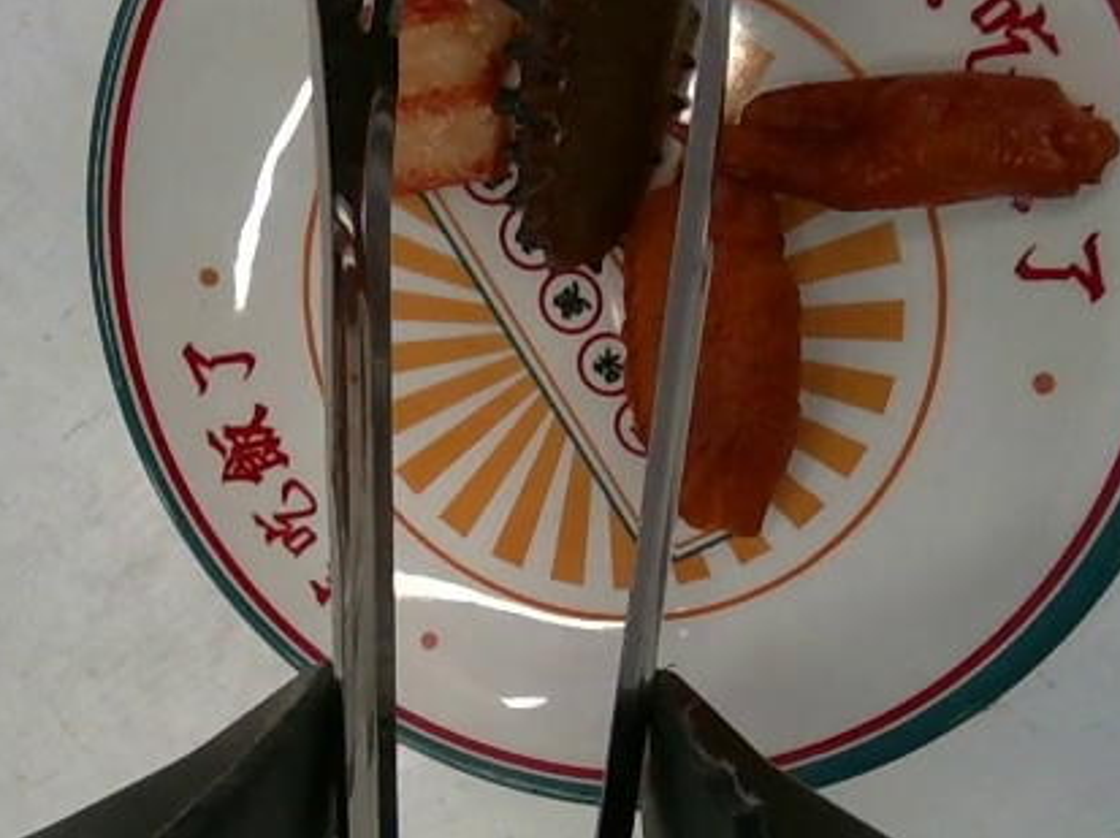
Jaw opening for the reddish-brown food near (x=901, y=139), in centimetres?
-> 1.9 cm
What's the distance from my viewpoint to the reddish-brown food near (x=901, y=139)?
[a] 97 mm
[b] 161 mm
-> [b] 161 mm
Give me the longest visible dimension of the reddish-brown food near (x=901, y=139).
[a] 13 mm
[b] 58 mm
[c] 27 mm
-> [b] 58 mm
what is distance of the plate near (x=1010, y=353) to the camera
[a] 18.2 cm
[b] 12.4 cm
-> [a] 18.2 cm
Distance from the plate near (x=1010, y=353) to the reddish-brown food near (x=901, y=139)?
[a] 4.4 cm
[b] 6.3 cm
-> [a] 4.4 cm
